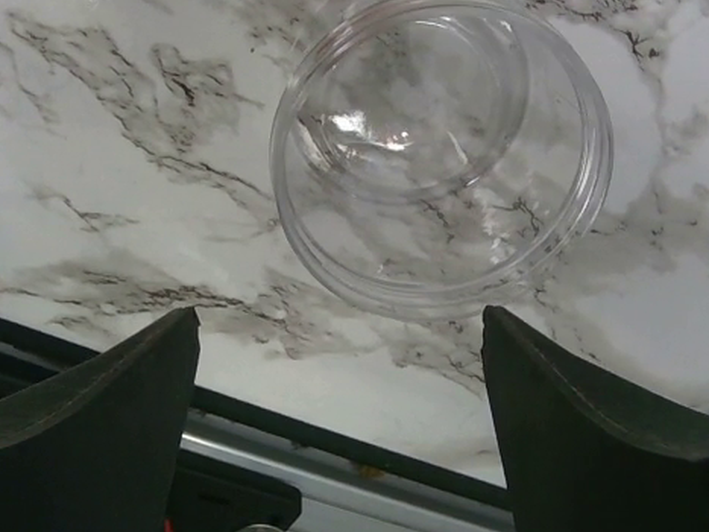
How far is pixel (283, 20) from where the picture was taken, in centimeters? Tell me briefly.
The camera is separated from pixel (283, 20) by 17.6 cm.

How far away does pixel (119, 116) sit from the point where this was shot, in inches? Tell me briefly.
From the lens, pixel (119, 116) is about 7.5 in away.

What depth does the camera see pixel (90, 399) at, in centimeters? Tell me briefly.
The depth of pixel (90, 399) is 9.0 cm.

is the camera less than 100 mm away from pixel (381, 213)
No

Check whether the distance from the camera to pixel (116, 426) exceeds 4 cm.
Yes

